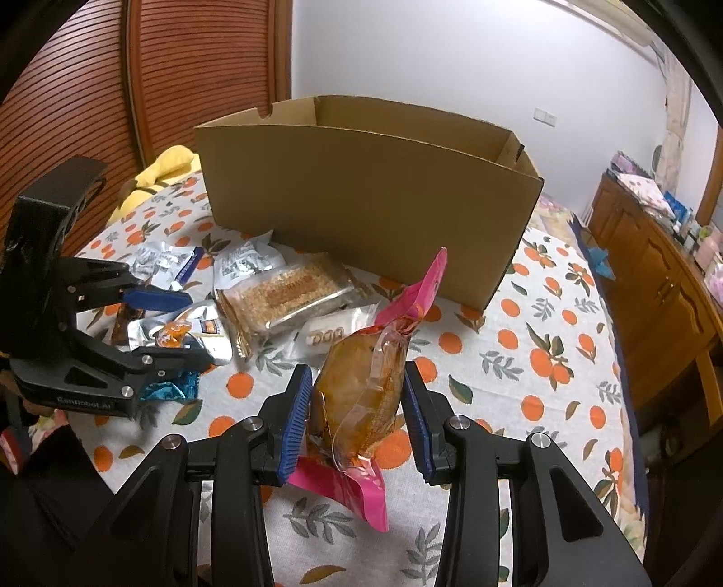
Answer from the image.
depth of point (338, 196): 19.9 centimeters.
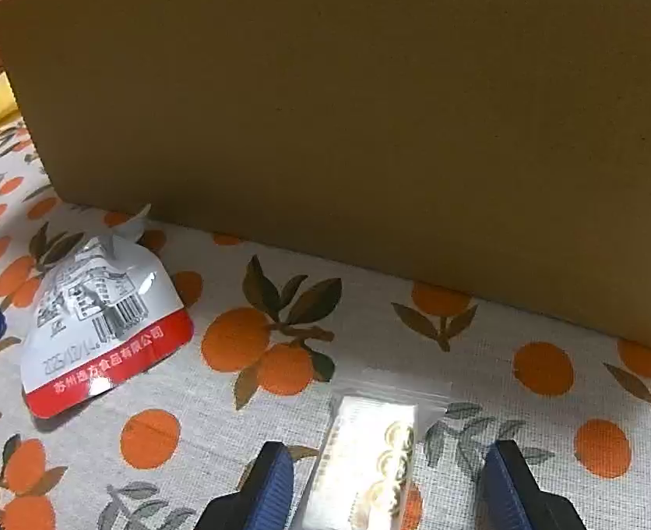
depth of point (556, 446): 11.5 centimeters.
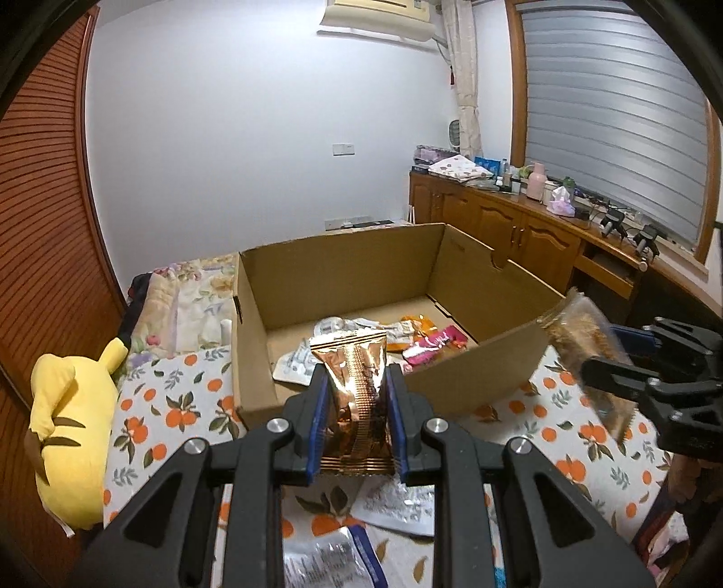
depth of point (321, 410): 9.2 centimeters.
